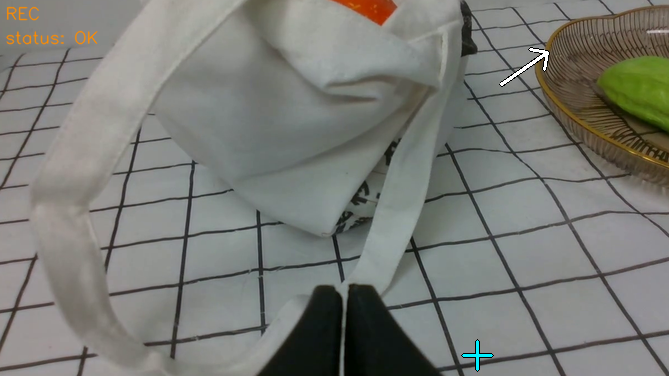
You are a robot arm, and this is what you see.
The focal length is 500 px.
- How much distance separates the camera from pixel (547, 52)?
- 412 millimeters
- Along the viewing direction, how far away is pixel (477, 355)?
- 255 millimeters
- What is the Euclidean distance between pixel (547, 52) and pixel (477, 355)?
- 270 millimeters
